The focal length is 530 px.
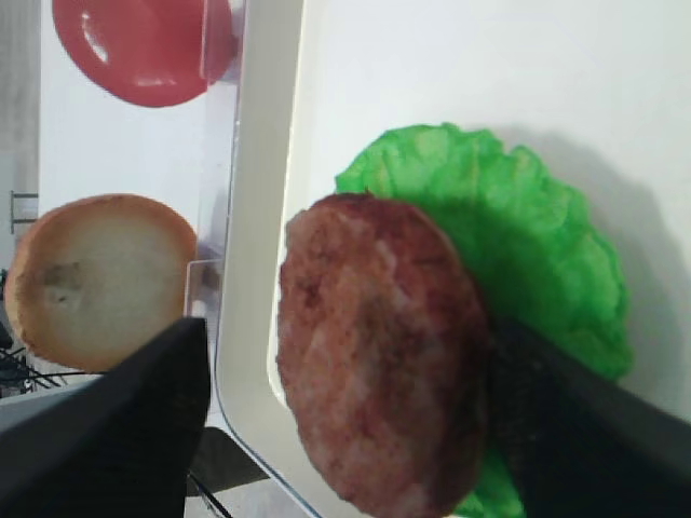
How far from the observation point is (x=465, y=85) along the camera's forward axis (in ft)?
0.571

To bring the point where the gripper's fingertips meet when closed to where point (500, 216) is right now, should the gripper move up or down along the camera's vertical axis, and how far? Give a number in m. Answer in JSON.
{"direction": "up", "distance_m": 0.032}

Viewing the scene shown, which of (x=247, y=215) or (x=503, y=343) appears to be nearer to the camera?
(x=503, y=343)

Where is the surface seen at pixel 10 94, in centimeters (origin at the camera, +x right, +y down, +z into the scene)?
(-283.3, -123.9, 444.7)

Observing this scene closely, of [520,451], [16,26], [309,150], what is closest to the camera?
[520,451]

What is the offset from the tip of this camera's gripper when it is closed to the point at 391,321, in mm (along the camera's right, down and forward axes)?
(11, -6, 5)

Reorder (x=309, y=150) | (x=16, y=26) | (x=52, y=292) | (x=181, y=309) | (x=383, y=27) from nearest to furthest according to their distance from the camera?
(x=383, y=27), (x=309, y=150), (x=52, y=292), (x=181, y=309), (x=16, y=26)

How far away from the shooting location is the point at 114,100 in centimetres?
44.5

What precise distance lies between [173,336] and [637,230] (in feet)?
0.381

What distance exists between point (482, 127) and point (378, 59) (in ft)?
0.187

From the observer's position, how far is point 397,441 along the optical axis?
0.127 metres

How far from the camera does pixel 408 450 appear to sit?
0.125 meters

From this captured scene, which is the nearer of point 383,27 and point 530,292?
point 530,292

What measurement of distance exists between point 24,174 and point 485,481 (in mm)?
4975

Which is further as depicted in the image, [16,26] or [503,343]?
[16,26]

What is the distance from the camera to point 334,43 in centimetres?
22.4

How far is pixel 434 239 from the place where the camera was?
13.1 centimetres

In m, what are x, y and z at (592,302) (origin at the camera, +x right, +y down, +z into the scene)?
(0.056, 0.014, 0.121)

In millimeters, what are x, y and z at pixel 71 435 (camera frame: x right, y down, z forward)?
(-37, 26, 71)

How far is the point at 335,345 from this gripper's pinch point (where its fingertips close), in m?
0.023

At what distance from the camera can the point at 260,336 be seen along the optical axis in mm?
278

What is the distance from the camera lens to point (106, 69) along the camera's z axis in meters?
0.250

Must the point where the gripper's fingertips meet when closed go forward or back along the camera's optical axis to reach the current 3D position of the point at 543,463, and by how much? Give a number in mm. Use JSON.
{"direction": "back", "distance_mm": 29}

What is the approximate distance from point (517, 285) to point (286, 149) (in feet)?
0.493

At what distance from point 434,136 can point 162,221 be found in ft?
0.632

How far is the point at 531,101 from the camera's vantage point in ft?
0.515
